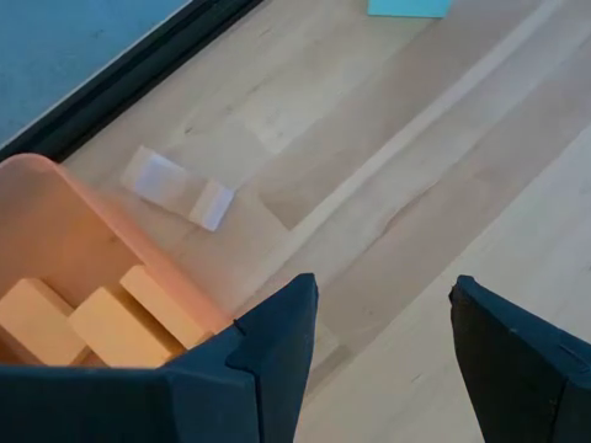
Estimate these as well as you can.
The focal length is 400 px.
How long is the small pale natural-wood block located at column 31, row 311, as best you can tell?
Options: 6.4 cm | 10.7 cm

6.4 cm

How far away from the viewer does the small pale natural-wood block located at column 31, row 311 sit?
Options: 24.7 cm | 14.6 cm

24.7 cm

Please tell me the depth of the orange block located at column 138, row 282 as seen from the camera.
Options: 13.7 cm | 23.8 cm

23.8 cm

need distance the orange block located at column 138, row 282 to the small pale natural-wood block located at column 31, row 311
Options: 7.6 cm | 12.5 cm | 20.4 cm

7.6 cm

